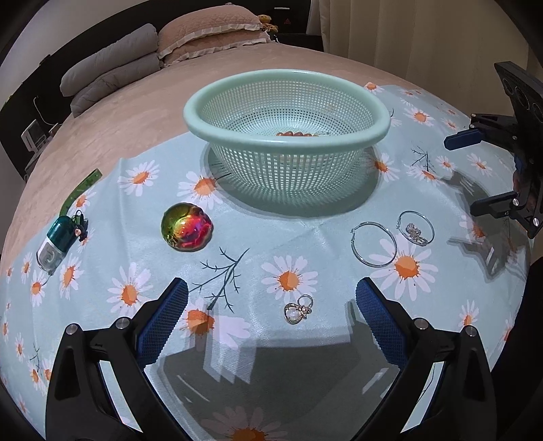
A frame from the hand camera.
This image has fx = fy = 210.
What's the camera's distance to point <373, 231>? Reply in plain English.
In this image, the depth of point <373, 231> is roughly 17.4 centimetres.
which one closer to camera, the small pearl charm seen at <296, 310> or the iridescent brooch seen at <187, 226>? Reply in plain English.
Measured from the camera, the closer of the small pearl charm seen at <296, 310> and the iridescent brooch seen at <187, 226> is the small pearl charm.
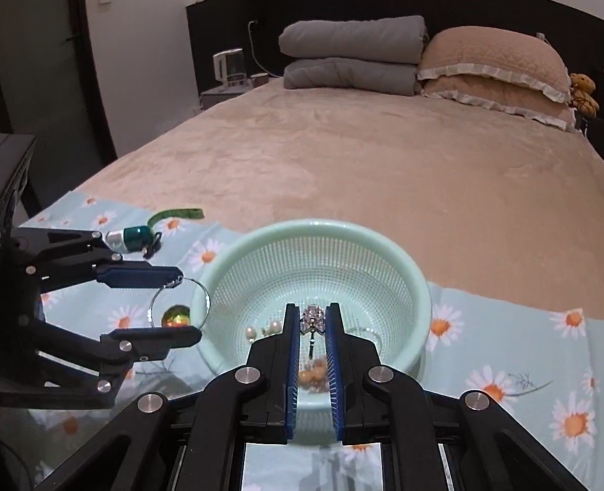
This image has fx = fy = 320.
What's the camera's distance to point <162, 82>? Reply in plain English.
In this image, the depth of point <162, 82> is roughly 181.9 centimetres.
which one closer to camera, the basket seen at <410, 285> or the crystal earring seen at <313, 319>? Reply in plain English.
Measured from the camera, the closer of the basket seen at <410, 285> and the crystal earring seen at <313, 319> is the crystal earring.
